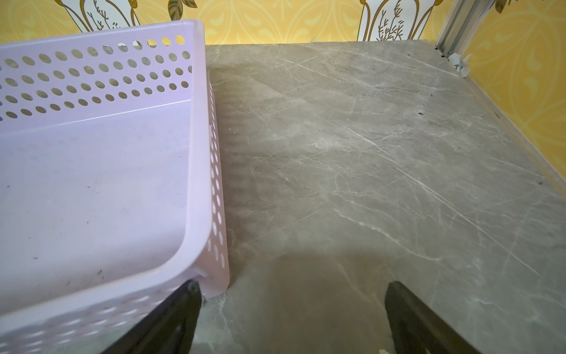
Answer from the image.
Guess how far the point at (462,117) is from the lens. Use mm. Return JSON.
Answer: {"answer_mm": 249}
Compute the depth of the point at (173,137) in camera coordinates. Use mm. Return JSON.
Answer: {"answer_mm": 230}
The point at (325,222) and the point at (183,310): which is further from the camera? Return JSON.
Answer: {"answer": "point at (325,222)"}
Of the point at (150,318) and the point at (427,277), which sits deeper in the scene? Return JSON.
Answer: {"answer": "point at (427,277)"}
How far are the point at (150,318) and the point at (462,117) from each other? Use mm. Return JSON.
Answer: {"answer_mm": 342}
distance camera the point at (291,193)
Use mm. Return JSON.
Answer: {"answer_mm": 187}
